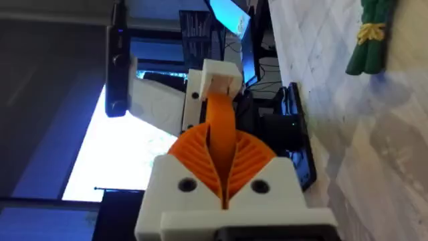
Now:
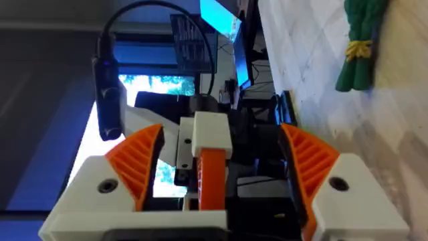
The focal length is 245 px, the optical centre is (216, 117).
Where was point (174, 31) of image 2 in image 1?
[183, 28]
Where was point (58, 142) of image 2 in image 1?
[63, 134]
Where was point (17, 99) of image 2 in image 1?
[25, 90]
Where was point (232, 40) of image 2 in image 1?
[240, 37]
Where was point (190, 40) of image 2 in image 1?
[198, 37]
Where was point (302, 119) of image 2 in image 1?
[309, 108]
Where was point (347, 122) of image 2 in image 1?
[356, 109]
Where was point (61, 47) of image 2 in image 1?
[70, 40]
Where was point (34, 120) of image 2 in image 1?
[41, 111]
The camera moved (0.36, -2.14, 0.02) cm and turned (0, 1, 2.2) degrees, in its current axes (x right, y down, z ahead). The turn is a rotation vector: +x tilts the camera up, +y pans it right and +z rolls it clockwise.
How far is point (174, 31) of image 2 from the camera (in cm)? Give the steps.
Same point in image 1: (183, 28)
Lens distortion: small
With the camera's turn undone = (183, 28) rotated by (0, -1, -2.2) degrees = (175, 29)
Disparity in y = 29 - 31 = -2 px, too small to triangulate
Estimated depth ≈ 198.8 cm
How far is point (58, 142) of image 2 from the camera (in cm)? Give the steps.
Same point in image 1: (63, 134)
Lens distortion: small
With the camera's turn undone = (63, 134) rotated by (0, -1, -2.2) degrees = (58, 140)
Disparity in y = 140 - 142 = -2 px, too small to triangulate
Estimated depth ≈ 237.9 cm
